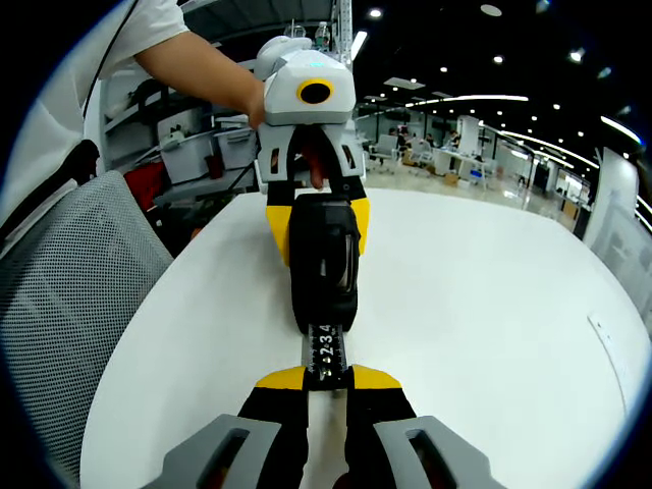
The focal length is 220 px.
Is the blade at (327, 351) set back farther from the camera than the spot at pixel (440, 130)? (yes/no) No.
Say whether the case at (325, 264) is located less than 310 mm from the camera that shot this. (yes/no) Yes.
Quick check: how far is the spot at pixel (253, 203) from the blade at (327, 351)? ~394 mm
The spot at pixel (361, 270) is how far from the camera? It's 238 mm away.
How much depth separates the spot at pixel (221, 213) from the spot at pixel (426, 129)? About 4274 mm further away.
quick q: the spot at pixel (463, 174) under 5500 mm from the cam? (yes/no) Yes.
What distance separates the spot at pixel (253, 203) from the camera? Somewhere near 436 mm.
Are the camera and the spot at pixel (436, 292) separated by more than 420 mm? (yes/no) No.
